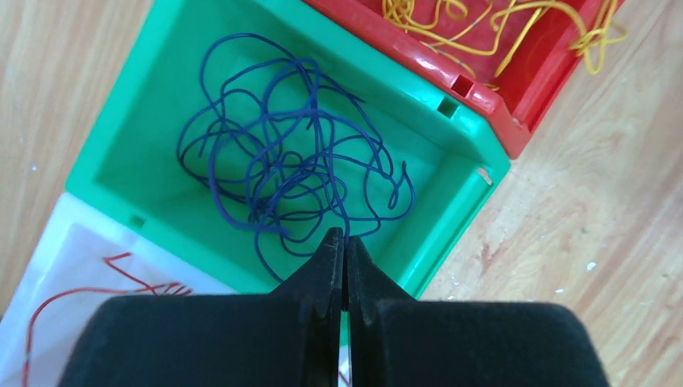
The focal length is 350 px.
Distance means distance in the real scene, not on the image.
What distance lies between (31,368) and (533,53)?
1.028 feet

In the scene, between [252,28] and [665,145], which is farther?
[665,145]

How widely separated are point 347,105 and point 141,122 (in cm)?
11.1

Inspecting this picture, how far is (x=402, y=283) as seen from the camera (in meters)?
0.190

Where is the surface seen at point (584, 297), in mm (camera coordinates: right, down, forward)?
(164, 70, 238)

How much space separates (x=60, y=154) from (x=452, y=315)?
0.926 feet

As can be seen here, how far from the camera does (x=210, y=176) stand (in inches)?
8.29

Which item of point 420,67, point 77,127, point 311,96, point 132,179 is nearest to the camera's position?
point 420,67

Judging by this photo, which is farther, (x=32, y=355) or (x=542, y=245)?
(x=542, y=245)

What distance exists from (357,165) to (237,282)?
0.104 m

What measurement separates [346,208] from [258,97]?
0.088 metres

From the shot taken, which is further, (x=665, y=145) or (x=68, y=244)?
(x=665, y=145)

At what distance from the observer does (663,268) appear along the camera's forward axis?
233 millimetres

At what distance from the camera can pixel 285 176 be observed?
22.2cm

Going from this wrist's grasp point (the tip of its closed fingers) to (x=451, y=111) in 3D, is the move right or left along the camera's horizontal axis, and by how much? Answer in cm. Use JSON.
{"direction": "right", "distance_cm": 4.4}

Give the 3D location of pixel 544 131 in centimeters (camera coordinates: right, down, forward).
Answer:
(12.5, -4.1, 21.9)

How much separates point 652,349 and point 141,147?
351mm

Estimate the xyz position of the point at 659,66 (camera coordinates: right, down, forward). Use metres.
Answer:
(0.192, -0.080, 0.211)

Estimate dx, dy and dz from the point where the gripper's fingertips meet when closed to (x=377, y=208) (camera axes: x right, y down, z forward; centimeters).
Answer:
(2.0, -1.1, 7.6)

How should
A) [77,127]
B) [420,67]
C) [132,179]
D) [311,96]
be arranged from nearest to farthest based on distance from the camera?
1. [420,67]
2. [132,179]
3. [311,96]
4. [77,127]

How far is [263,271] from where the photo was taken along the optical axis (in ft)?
0.541

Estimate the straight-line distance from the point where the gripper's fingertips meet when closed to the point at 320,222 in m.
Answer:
0.079

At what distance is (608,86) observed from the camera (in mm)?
214

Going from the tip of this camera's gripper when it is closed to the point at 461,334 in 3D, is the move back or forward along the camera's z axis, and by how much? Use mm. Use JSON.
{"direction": "back", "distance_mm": 117}

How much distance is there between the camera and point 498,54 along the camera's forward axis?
18.6 centimetres

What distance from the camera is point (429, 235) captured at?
0.610 ft

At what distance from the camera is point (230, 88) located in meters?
0.209
